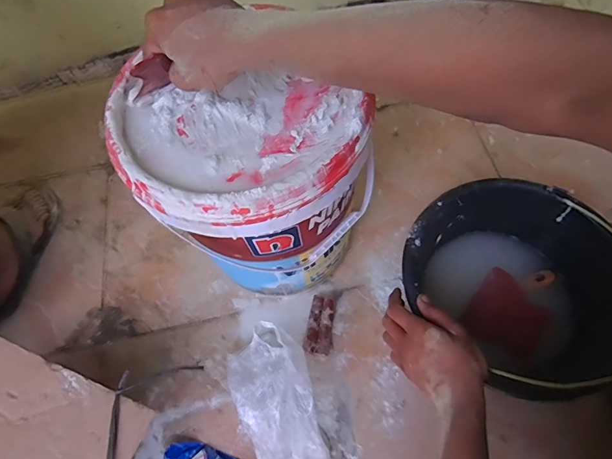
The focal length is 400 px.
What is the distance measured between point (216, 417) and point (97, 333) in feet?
0.89

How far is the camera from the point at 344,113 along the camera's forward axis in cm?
44.8

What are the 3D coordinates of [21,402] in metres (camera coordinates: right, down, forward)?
(-0.374, 0.227, 0.537)

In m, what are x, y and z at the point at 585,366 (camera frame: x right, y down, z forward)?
(0.379, 0.186, 0.537)

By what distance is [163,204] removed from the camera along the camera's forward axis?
16.42 inches

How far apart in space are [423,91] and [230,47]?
0.16m

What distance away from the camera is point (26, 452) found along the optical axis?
50.7cm

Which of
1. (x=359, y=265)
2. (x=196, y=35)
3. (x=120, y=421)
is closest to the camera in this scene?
(x=196, y=35)

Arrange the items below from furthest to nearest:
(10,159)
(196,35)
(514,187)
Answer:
1. (10,159)
2. (514,187)
3. (196,35)

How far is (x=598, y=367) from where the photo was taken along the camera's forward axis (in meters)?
0.52

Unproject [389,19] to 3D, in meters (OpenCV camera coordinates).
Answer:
(0.061, -0.154, 0.291)

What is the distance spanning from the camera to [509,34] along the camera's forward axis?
0.807 feet

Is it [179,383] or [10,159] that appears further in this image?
[10,159]

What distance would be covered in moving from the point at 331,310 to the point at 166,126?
1.278 ft

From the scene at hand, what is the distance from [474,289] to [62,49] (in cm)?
101.9

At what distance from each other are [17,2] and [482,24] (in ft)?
3.14

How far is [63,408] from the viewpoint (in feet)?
1.74

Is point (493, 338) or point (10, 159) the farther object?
point (10, 159)

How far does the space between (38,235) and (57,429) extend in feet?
1.39

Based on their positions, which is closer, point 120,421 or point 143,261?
point 120,421

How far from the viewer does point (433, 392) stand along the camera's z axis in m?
0.47

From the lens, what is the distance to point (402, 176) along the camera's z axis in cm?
80.2

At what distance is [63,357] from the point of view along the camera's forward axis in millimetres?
706
